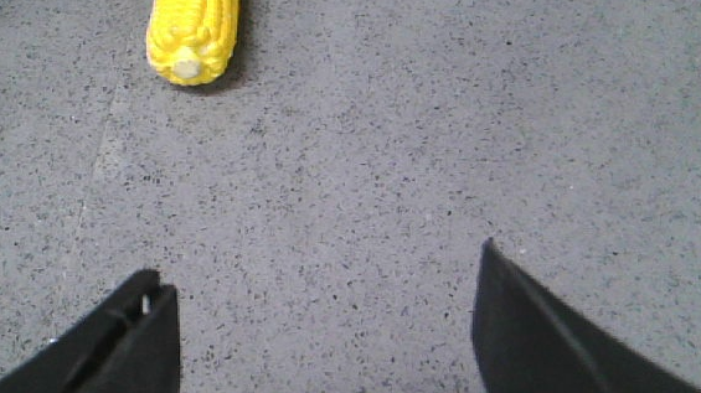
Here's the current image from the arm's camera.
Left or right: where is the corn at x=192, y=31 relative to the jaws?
left
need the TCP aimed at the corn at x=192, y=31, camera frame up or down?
up
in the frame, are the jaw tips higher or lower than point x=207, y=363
higher
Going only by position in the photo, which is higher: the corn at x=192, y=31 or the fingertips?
the corn at x=192, y=31
